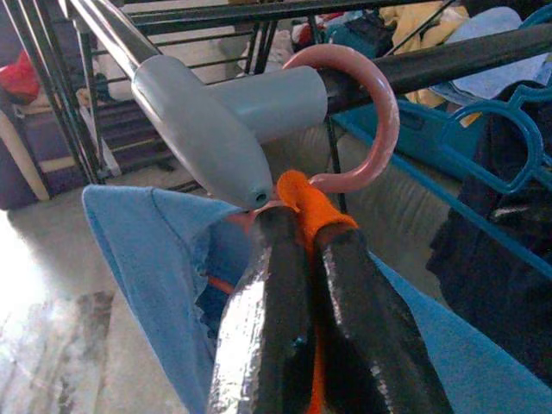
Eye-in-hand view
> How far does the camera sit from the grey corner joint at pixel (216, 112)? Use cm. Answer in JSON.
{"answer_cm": 8.2}
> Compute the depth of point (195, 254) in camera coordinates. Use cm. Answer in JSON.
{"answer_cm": 18.5}
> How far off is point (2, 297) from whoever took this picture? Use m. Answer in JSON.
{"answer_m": 1.010}
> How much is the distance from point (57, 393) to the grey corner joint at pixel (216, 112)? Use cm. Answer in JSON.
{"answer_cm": 99.6}
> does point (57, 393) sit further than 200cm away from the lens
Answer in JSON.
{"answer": false}
